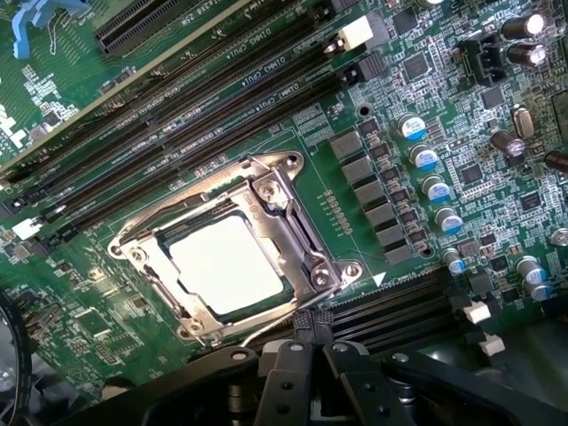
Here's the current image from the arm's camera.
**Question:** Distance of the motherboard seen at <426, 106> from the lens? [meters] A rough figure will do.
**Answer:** ~0.12 m

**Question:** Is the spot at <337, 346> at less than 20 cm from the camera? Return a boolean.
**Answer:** true

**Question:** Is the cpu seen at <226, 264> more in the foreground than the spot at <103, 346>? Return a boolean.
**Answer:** true

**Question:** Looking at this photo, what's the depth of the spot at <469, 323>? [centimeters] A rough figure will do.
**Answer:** ~14 cm

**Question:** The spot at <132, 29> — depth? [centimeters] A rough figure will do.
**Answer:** ~11 cm

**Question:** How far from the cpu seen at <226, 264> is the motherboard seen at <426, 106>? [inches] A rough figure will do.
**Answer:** ~4 in

